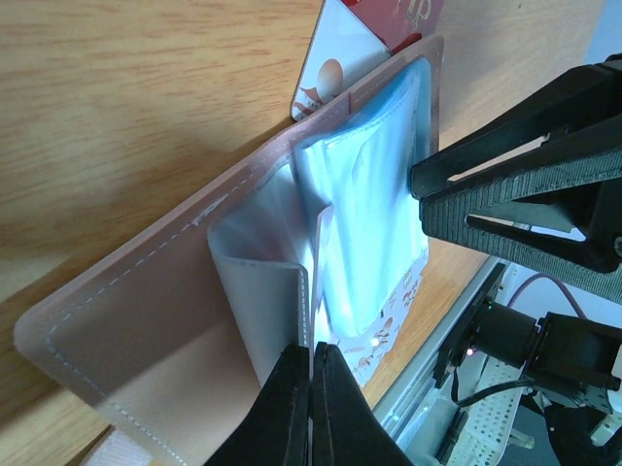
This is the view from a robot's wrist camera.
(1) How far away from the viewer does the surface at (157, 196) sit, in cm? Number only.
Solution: 8.1
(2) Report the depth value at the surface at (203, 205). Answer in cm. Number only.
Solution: 8.8
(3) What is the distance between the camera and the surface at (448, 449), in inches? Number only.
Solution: 27.3
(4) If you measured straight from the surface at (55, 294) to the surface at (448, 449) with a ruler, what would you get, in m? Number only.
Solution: 0.797
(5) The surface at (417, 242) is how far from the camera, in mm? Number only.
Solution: 184
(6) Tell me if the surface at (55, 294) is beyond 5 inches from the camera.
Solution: No.
